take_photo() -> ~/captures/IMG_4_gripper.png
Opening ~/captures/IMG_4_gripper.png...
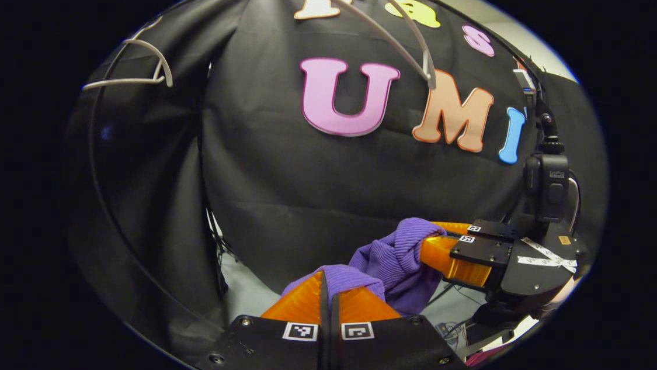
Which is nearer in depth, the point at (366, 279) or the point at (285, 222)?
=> The point at (366, 279)
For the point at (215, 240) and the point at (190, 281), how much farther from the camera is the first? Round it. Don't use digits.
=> Twenty-one centimetres
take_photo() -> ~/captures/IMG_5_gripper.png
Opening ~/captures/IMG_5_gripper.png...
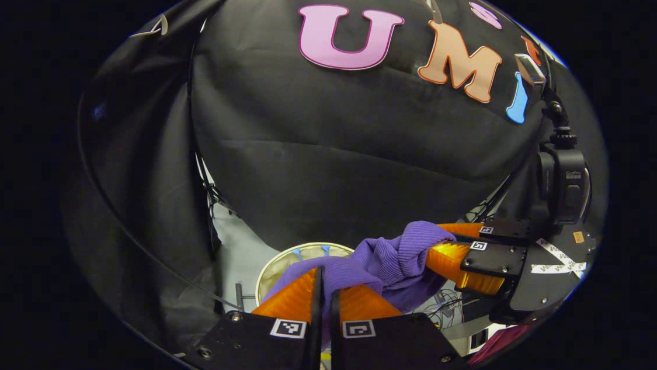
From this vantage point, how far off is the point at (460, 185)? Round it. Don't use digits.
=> Sixty-one centimetres
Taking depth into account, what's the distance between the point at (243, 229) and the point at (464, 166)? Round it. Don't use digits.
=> One hundred twenty-three centimetres
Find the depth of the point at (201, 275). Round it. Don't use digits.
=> Sixty-five centimetres
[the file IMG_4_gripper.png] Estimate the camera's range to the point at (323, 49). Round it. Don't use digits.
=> Forty-four centimetres
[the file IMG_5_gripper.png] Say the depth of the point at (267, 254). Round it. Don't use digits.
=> Ninety-nine centimetres
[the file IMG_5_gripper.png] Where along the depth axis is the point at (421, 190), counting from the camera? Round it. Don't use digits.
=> Sixty-five centimetres
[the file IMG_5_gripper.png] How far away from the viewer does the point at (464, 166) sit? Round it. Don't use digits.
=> Fifty-seven centimetres
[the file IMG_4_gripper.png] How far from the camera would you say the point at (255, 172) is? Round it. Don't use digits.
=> Fifty-eight centimetres
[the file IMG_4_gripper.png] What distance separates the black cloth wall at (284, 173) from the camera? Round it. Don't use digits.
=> Fifty-eight centimetres
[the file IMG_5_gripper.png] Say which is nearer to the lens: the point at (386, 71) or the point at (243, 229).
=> The point at (386, 71)
